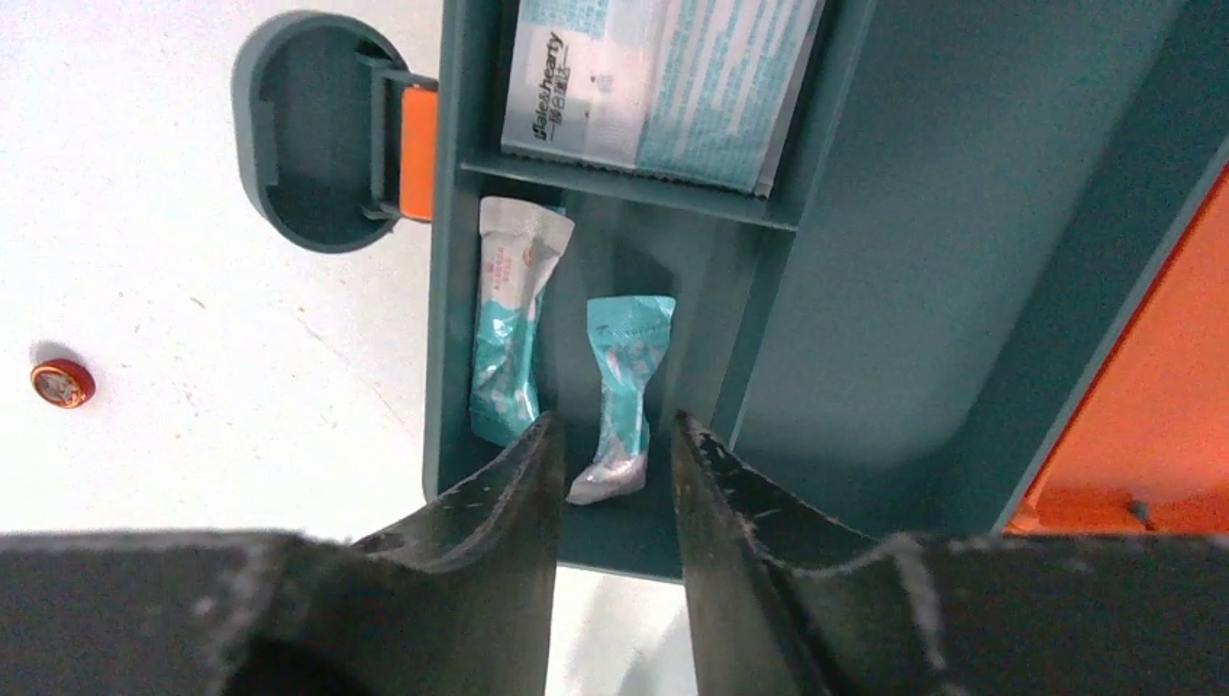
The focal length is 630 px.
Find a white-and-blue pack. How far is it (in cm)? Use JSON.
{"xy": [654, 83], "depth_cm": 13.3}
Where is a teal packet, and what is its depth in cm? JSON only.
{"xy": [629, 319], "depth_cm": 16.4}
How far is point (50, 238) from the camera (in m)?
0.278
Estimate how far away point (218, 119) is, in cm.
25.1
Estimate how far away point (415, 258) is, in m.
0.275
